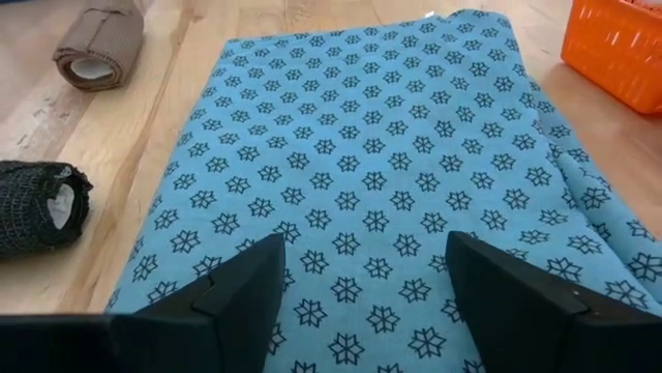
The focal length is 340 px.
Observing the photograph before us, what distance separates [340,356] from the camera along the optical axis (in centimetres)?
8.9

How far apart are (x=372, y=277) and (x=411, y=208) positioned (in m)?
0.03

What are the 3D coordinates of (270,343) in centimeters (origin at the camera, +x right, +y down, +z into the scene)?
(-1.7, 4.1, 9.0)

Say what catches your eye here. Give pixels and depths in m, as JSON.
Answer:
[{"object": "blue cloth", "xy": [372, 177], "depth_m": 0.130}]

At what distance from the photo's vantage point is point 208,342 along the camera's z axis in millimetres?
56

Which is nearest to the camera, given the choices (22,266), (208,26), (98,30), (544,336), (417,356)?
(544,336)

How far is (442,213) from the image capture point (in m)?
0.12

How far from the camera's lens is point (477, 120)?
0.467 ft

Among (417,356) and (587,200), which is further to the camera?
(587,200)

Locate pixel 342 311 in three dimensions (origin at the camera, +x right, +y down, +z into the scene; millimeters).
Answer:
(3, 35, 96)

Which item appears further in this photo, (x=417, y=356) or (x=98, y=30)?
(x=98, y=30)

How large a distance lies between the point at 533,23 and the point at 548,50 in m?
0.06

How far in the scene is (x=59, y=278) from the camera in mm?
131

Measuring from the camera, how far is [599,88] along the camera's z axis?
24.1cm

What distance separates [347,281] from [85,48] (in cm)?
21.7

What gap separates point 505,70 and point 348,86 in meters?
0.07

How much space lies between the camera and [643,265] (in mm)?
93

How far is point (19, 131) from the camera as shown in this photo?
19.3cm
